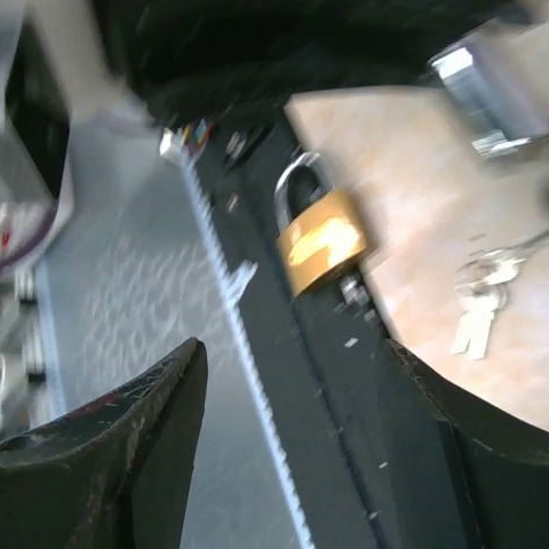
1. How far must the arm move sideways so the gripper is aligned with the brass padlock at x=323, y=240, in cm? Reply in plain English.
Approximately 1.5 cm to the right.
2. Quick check: fingertips to the brass padlock at x=323, y=240, along the approach axis, how far, in cm? Reply in plain English.
Around 15.9 cm to go.
